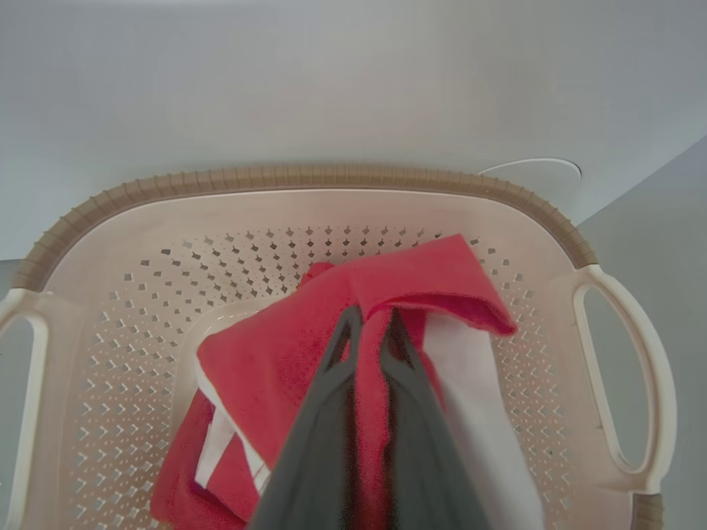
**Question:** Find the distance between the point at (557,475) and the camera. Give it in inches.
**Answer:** approximately 7.6 inches

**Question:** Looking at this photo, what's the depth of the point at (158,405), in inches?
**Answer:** approximately 10.0 inches

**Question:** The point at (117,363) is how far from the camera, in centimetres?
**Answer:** approximately 22.6 centimetres

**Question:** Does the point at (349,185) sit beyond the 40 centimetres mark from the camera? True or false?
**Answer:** false

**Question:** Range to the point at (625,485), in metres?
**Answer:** approximately 0.160 metres

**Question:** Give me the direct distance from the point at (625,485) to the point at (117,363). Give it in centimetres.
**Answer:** approximately 29.4 centimetres

